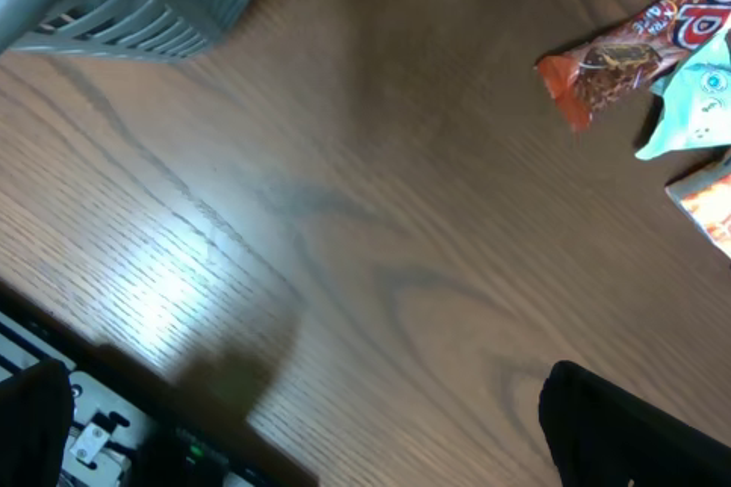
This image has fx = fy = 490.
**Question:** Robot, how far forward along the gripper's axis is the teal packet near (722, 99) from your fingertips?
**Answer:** The teal packet near (722, 99): 21.6 cm.

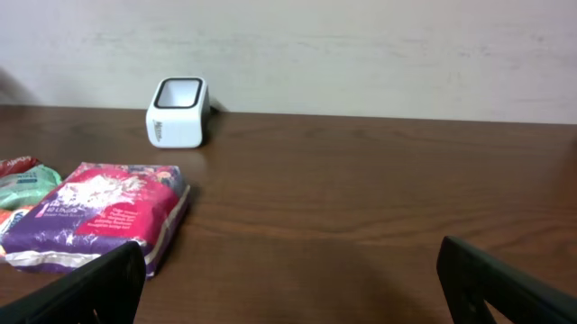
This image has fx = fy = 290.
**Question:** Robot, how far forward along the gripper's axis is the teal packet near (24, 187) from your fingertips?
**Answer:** The teal packet near (24, 187): 21.7 cm.

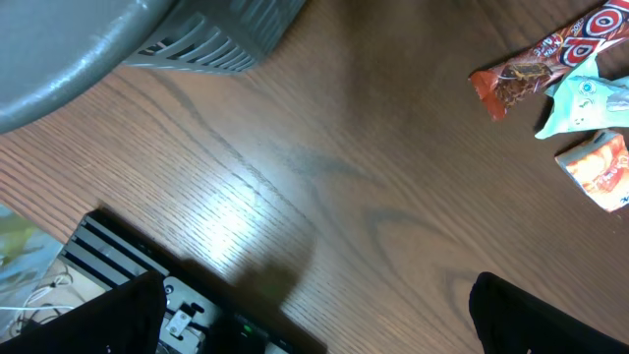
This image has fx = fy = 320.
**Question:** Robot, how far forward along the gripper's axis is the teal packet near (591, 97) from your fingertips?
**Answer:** The teal packet near (591, 97): 21.3 cm.

